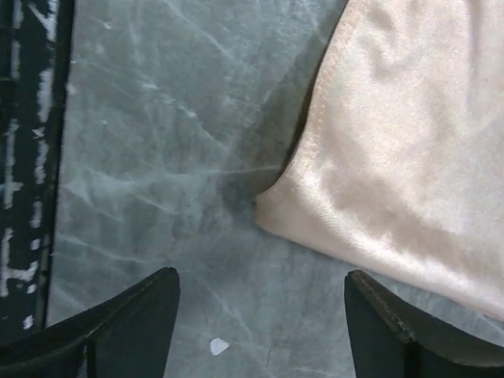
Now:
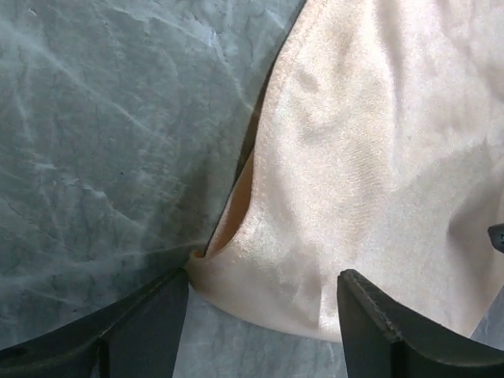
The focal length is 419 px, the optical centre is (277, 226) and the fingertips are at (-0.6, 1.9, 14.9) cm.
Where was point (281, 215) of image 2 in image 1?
[345, 151]
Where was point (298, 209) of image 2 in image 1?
[366, 145]
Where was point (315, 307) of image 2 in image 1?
[380, 240]
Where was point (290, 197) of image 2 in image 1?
[358, 132]
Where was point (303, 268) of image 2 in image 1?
[368, 206]
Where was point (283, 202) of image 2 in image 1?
[350, 138]
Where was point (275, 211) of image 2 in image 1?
[336, 148]
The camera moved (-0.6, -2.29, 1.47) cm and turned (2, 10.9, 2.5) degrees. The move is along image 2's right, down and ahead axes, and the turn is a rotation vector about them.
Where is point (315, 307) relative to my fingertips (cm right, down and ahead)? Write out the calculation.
In image 1: (380, 240)
Lens distortion: small
With the camera's turn undone = (380, 240) rotated by (-2, -10.9, -2.5) degrees = (299, 251)
Parallax in y = 251 - 307 = -56 px
Pixels from centre = 251 - 226 = 25 px
Depth = (focal length * move down - pixels from centre * move ahead) / parallax = (419 * (-2.29) - 25 * 1.47) / (-56) = (-959.51 - 36.75) / (-56) = -996.26 / (-56) = 17.8 cm
Right of the camera = (x - centre x) * depth / focal length = (315 - 277) * 17.8 / 419 = 1.6 cm
Down from the camera = (y - centre y) * depth / focal length = (307 - 226) * 17.8 / 419 = 3.4 cm
From the fingertips = (right, down, depth) - fingertips = (1.6, 3.4, 17.8) - (-0.6, 1.9, 14.9) = (2.2, 1.5, 2.9) cm
Between the fingers? no
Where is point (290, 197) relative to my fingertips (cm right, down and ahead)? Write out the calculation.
In image 1: (358, 132)
Lens distortion: small
With the camera's turn undone = (358, 132) rotated by (-2, -10.9, -2.5) degrees = (273, 147)
Parallax in y = 147 - 197 = -50 px
Pixels from centre = 147 - 226 = -79 px
Depth = (focal length * move down - pixels from centre * move ahead) / parallax = (419 * (-2.29) - (-79) * 1.47) / (-50) = (-959.51 - (-116.13)) / (-50) = -843.38 / (-50) = 16.9 cm
Right of the camera = (x - centre x) * depth / focal length = (290 - 277) * 16.9 / 419 = 0.5 cm
Down from the camera = (y - centre y) * depth / focal length = (197 - 226) * 16.9 / 419 = -1.2 cm
From the fingertips = (right, down, depth) - fingertips = (0.5, -1.2, 16.9) - (-0.6, 1.9, 14.9) = (1.1, -3.1, 2.0) cm
Between the fingers? no
